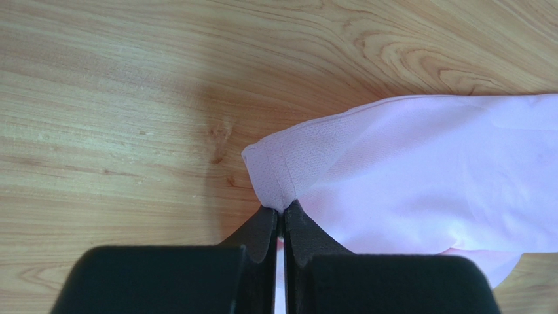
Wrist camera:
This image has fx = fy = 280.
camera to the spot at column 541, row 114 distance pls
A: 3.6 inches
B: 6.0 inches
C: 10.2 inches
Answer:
C
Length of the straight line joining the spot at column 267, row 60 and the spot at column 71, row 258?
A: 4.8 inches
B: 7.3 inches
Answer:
B
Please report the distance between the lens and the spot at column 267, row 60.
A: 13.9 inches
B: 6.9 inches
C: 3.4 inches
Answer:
B
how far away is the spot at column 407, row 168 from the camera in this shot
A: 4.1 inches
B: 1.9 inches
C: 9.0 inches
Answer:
C
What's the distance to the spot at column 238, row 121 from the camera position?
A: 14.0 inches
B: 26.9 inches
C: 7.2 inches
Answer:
C
